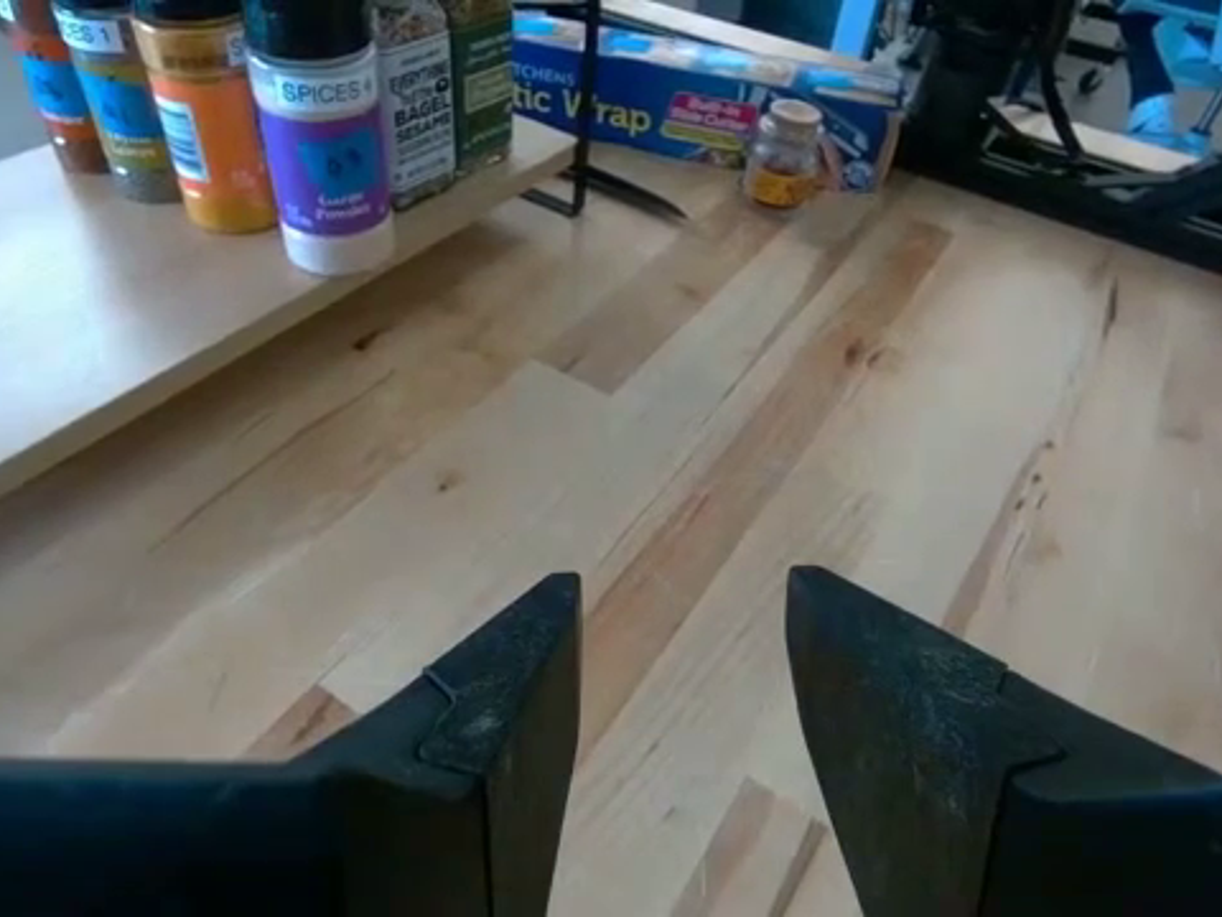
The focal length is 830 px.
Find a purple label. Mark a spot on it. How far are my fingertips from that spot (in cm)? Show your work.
Where the fingertips would meet: at (675, 610), depth ≈ 11.0 cm
Purple label: at (319, 141), depth ≈ 31.1 cm
Forward = object depth - fingertip depth = 31.1 - 11.0 = 20.1 cm
Right of the fingertips ≈ -11.6 cm
Down from the fingertips ≈ -14.2 cm
Distance = √(forward² + right² + down²) = √(20.1² + (-11.6)² + (-14.2)²) = 27.2 cm
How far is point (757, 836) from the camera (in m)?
0.246
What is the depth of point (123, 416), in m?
0.297
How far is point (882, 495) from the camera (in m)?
0.349
